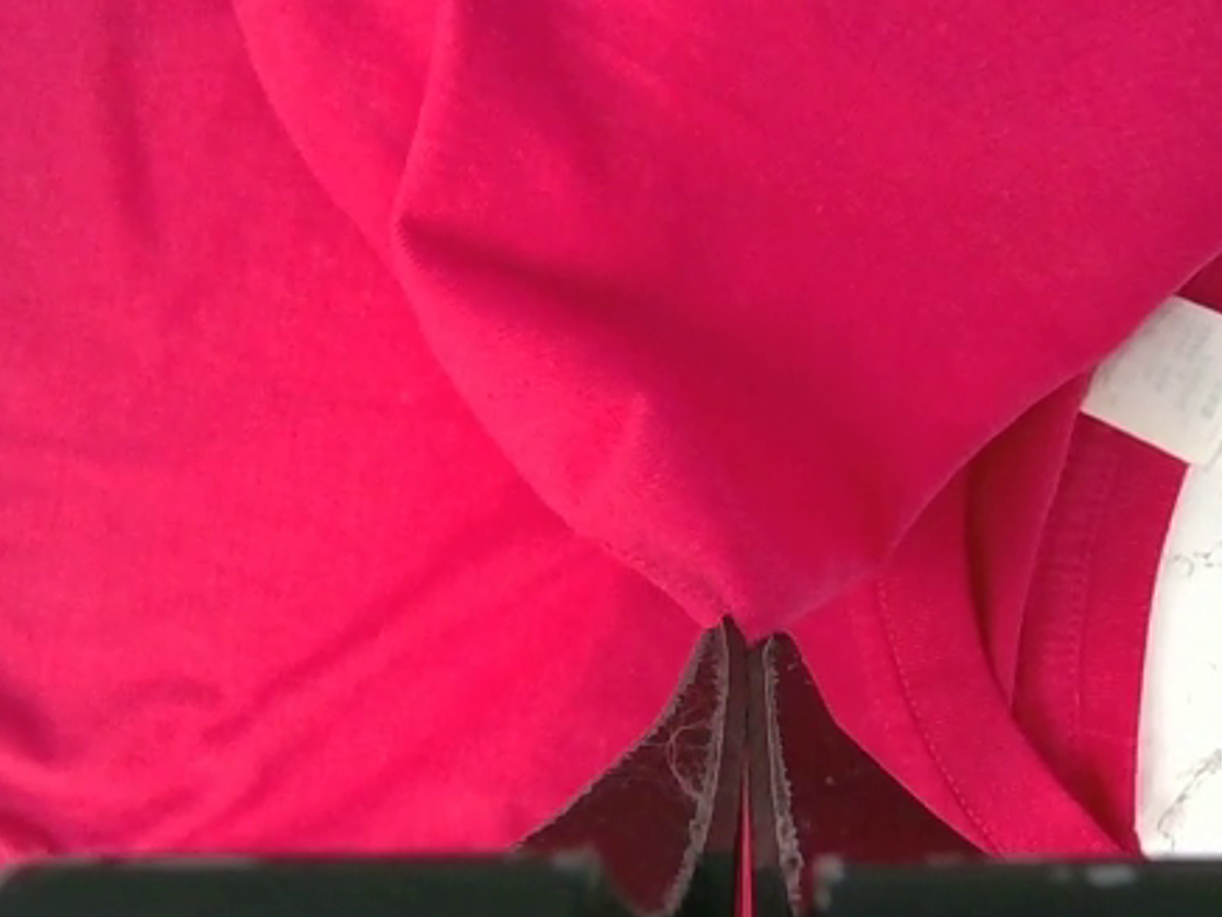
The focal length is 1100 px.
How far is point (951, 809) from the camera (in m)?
0.222
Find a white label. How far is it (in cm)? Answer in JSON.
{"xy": [1175, 385], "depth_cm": 19.2}
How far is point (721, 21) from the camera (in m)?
0.182
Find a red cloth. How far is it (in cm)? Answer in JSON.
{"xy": [452, 267], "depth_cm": 17.8}
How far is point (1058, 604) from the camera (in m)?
0.215
